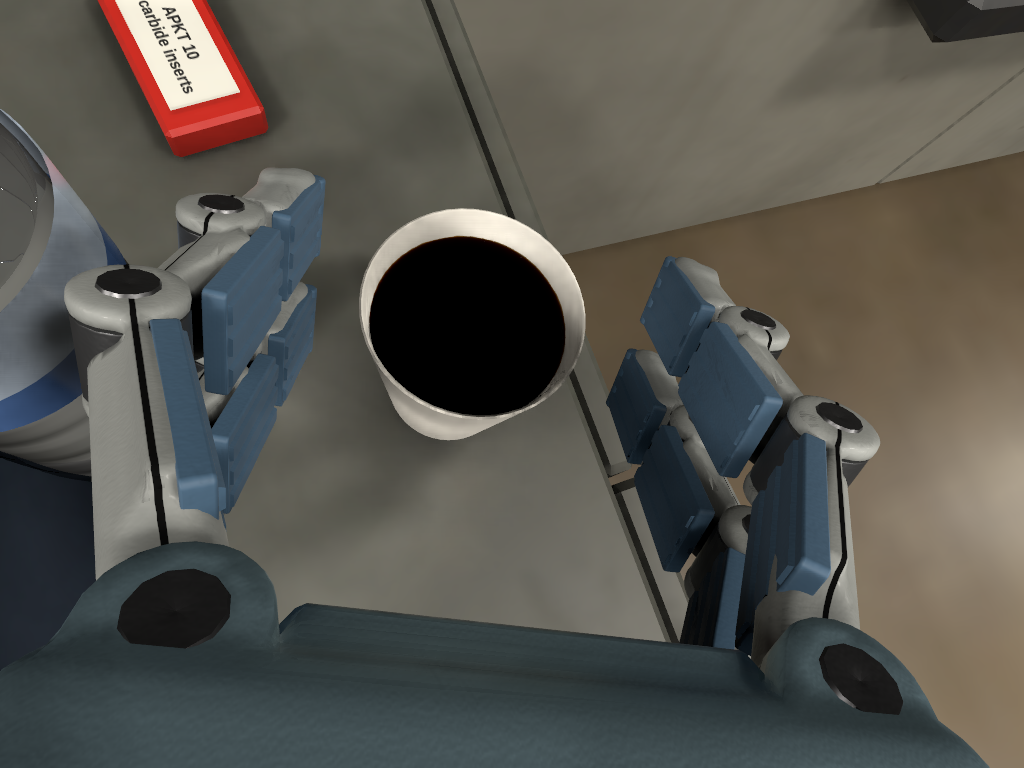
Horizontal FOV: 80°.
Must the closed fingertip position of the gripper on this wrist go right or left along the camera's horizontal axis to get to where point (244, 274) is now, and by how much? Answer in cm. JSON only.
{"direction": "left", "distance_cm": 3.5}

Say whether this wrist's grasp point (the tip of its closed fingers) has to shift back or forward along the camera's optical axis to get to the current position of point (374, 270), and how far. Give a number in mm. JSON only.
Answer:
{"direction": "forward", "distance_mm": 33}

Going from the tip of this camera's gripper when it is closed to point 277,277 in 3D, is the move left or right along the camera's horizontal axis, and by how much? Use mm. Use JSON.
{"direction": "left", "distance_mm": 37}

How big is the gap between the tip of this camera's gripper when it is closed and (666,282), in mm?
47

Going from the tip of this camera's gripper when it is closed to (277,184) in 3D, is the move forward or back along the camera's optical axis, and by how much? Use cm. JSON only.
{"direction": "back", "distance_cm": 2.1}

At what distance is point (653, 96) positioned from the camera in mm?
918

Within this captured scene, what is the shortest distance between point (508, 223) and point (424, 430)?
0.08 m

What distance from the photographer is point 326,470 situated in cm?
23.1

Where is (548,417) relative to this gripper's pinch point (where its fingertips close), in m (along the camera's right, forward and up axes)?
(0.022, 0.108, -0.027)

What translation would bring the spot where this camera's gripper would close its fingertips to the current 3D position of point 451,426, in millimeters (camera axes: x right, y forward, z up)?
(-12, 46, -27)

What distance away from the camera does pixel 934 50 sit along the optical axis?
1.07 m

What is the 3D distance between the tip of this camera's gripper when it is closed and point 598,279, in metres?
1.35

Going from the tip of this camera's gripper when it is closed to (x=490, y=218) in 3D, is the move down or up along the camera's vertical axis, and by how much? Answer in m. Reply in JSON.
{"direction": "up", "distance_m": 0.039}

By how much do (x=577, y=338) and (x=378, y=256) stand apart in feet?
0.21

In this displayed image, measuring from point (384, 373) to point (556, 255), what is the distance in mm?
67

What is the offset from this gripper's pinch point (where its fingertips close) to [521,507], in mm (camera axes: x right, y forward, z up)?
(11, 94, -62)

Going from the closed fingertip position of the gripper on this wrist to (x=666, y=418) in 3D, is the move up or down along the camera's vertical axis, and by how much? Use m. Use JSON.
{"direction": "down", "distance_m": 0.022}

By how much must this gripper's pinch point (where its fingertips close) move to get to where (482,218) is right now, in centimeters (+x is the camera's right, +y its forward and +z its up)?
(-0.2, 4.5, 4.0)

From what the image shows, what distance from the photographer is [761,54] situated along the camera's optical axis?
2.986ft

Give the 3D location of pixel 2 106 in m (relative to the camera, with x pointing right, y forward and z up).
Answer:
(-0.205, 0.246, 0.112)
